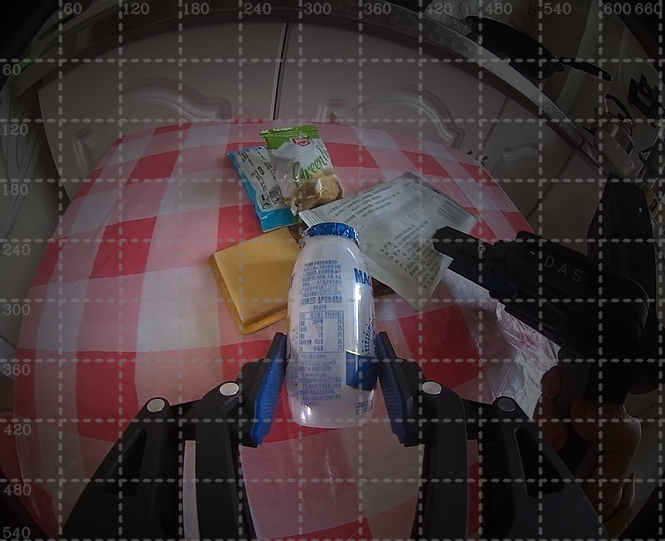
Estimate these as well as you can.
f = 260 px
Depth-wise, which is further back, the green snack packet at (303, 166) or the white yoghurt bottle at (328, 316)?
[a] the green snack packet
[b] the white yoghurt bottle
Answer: [a] the green snack packet
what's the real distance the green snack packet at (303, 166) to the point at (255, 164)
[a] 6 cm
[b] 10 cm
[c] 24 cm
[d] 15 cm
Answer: [a] 6 cm
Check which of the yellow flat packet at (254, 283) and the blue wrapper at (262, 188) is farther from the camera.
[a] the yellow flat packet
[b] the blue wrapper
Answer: [b] the blue wrapper
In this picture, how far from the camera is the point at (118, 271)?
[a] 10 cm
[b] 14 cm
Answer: [b] 14 cm
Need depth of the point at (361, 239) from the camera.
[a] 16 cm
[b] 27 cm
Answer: [a] 16 cm
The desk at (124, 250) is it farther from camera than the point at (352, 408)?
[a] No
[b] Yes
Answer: [b] Yes
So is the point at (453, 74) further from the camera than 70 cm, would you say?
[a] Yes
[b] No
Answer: [b] No
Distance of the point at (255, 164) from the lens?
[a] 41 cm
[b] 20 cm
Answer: [b] 20 cm
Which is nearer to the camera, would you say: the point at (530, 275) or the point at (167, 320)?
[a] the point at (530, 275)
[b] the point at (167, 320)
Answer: [a] the point at (530, 275)
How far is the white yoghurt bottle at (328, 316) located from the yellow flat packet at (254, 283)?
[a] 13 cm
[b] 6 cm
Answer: [b] 6 cm
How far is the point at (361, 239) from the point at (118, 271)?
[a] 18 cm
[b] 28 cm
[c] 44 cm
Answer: [a] 18 cm
